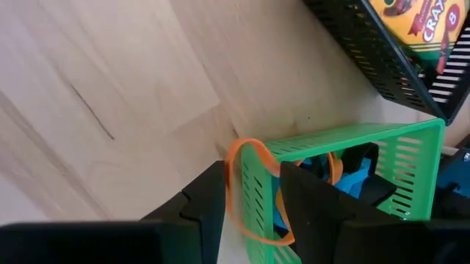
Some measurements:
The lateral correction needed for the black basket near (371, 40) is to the right.
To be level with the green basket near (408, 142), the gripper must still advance 7.9cm.
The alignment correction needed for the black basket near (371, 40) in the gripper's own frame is 7.4cm right and 5.7cm up.
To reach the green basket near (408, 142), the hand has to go right.
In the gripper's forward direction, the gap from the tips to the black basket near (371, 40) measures 6.1cm.
